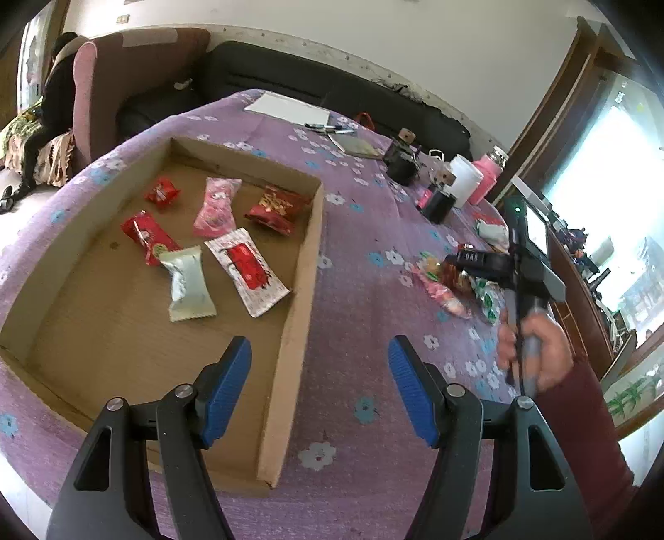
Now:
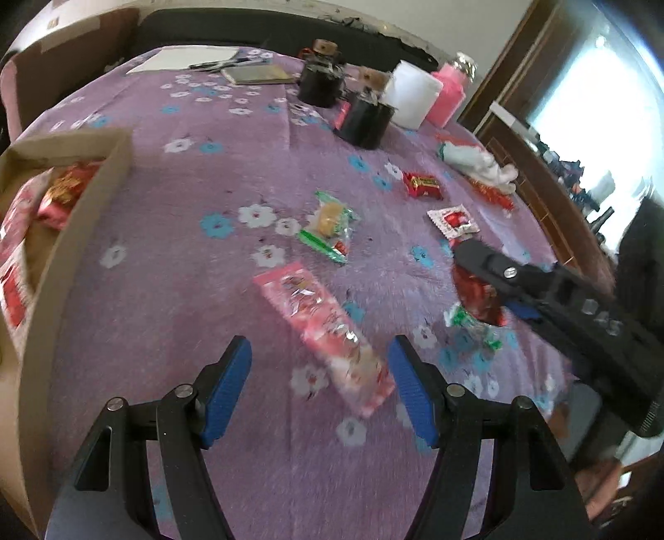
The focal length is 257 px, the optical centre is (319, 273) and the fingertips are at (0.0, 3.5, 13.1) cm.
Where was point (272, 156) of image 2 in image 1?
[392, 222]
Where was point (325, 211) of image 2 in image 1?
[426, 262]
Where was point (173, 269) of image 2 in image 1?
[362, 278]
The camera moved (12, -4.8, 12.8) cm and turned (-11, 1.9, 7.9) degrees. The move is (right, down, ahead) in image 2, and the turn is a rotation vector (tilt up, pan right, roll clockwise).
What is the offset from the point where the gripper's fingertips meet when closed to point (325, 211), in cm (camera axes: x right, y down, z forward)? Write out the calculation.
Same point in image 1: (426, 262)
Lens distortion: too large to triangulate
Estimated depth ≈ 17.9 cm
Right of the camera = (x - centre x) × depth / focal length = (325 - 319) × 17.9 / 257 = 0.4 cm
Down from the camera = (y - centre y) × depth / focal length = (211 - 273) × 17.9 / 257 = -4.3 cm
Offset = (right, down, depth) - fingertips = (0.4, -4.3, 17.9) - (0.0, 3.5, 13.1) = (0.4, -7.8, 4.8) cm
Between the fingers? no
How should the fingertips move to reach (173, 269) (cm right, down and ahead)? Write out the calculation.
Same point in image 1: (362, 278)
Lens distortion: too large to triangulate
Estimated depth ≈ 13.5 cm
Right of the camera ≈ -8.7 cm
Down from the camera ≈ -0.2 cm
Offset = (right, down, depth) - fingertips = (-8.7, -0.2, 13.5) - (0.0, 3.5, 13.1) = (-8.7, -3.7, 0.4) cm
Between the fingers? no
